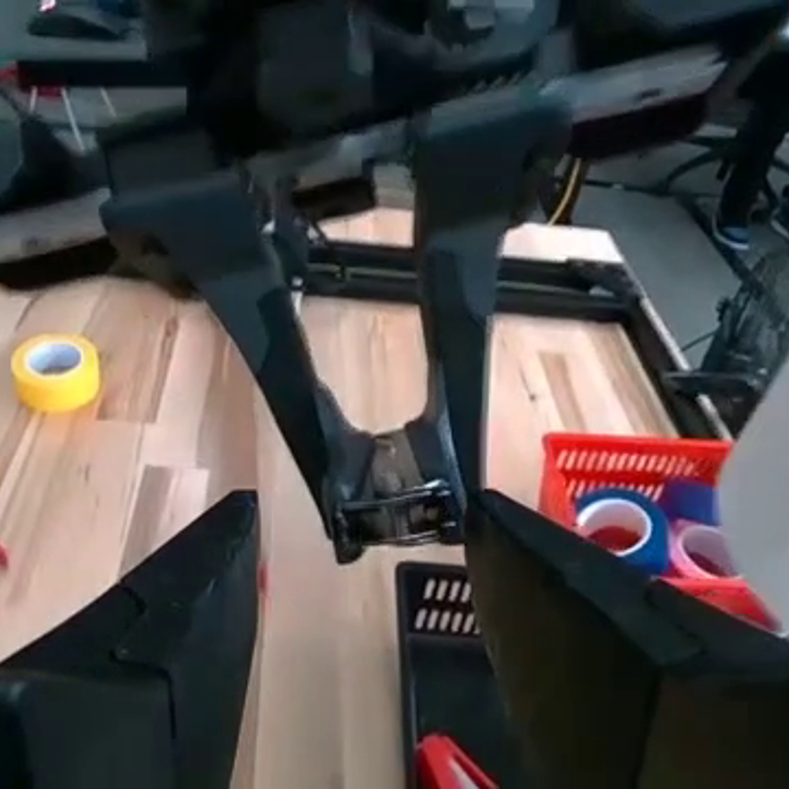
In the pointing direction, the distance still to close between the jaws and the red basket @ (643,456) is 33.3cm.
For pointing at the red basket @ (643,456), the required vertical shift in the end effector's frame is down.
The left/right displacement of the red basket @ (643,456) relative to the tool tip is 21.5cm to the right.
